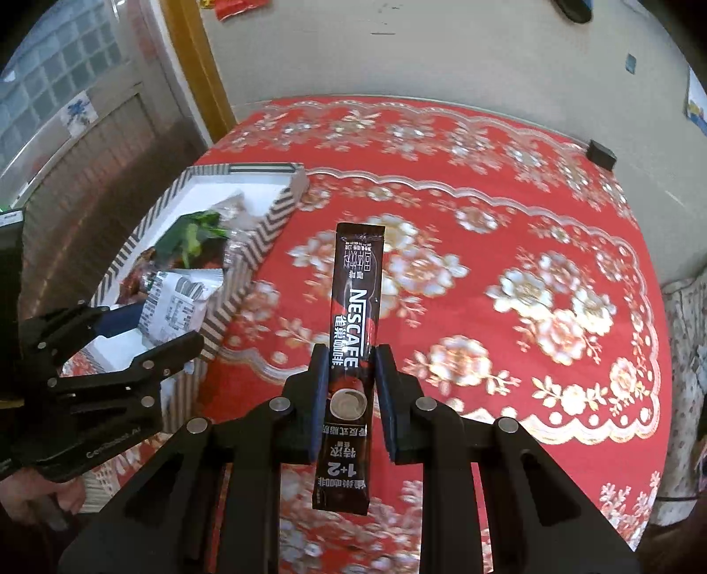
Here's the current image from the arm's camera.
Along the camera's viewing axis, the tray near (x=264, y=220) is 10.3in out.
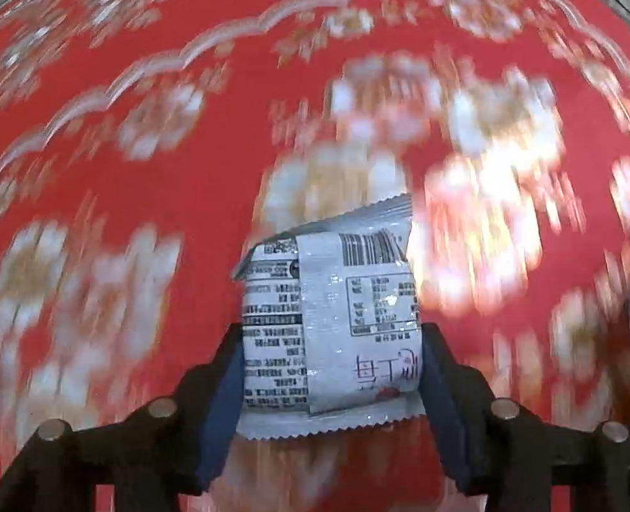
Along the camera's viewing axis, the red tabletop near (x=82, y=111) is 7.6in out.
